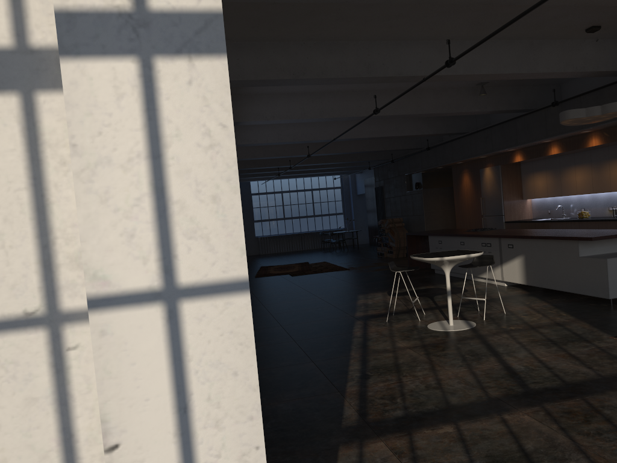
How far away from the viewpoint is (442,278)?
11.5m

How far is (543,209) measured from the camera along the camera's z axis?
1297cm

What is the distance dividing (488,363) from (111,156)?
460cm

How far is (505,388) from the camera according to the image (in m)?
4.47

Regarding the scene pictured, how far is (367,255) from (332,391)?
1496 cm

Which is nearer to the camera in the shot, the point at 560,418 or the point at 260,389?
the point at 560,418

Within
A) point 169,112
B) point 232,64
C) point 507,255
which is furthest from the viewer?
point 507,255

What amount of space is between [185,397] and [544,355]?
470 centimetres

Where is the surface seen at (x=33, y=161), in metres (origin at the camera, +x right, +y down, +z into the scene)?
(-0.79, -0.22, 1.41)

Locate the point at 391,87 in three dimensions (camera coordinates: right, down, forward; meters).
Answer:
(1.18, -3.05, 10.49)

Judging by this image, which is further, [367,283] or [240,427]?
[367,283]

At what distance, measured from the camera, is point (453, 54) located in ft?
25.7

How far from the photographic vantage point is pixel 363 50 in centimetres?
749

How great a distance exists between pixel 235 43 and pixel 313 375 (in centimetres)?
445

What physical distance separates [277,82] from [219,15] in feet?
20.3

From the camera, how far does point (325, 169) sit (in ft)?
75.9

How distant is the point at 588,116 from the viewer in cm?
764

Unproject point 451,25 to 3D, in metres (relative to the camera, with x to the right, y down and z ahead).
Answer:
(1.61, -2.92, 7.15)

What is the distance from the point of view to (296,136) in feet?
43.1

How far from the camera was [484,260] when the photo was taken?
296 inches

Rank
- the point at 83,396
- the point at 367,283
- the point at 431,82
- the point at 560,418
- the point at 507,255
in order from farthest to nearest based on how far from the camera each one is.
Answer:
the point at 367,283
the point at 431,82
the point at 507,255
the point at 560,418
the point at 83,396

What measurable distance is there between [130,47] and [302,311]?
7.84m

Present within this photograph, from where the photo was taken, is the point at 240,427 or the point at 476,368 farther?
the point at 476,368
